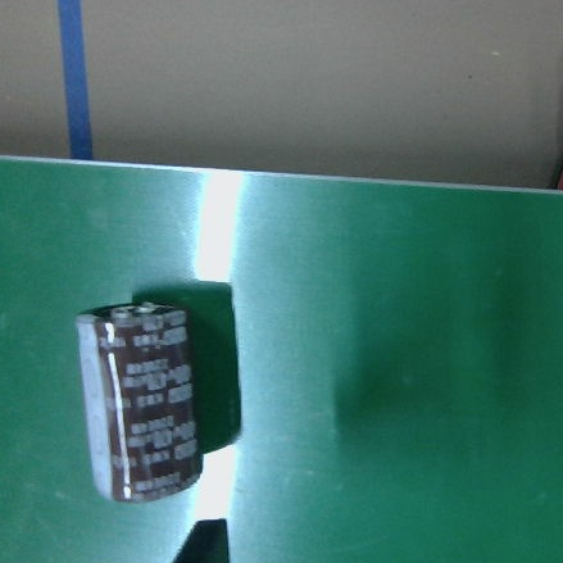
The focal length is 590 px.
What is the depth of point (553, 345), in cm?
16.6
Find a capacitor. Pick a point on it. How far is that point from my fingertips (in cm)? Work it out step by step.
Where the fingertips would meet: at (406, 526), depth ≈ 16.0 cm
Capacitor: at (135, 353), depth ≈ 16.7 cm
Ahead = object depth − fingertip depth = 16.7 − 16.0 = 0.7 cm
Right of the fingertips ≈ -7.6 cm
Down from the fingertips ≈ -4.6 cm
Total distance = √(ahead² + right² + down²) = √(0.7² + (-7.6)² + (-4.6)²) = 8.9 cm
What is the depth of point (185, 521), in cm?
19.5
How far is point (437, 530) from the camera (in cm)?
18.1
